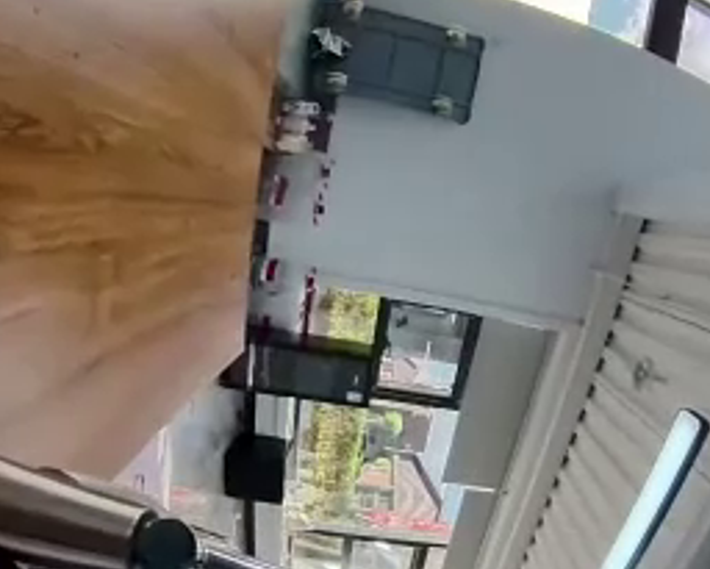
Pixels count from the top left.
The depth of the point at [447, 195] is 324cm.
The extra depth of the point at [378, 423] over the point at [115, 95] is 341cm.
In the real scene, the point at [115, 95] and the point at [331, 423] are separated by 376cm, point to point.
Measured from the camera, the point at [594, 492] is 266cm away.
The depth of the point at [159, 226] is 53cm.
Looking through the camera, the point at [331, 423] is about 386cm away.
